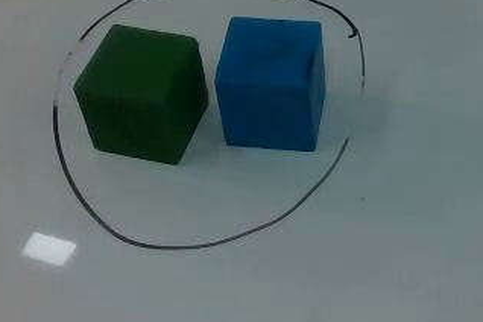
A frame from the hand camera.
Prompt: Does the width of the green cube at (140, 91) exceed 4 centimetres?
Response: Yes

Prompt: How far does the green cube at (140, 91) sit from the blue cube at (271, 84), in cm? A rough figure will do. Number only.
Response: 7

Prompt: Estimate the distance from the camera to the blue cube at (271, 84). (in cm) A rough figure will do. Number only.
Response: 45

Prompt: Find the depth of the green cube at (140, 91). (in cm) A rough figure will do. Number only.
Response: 46

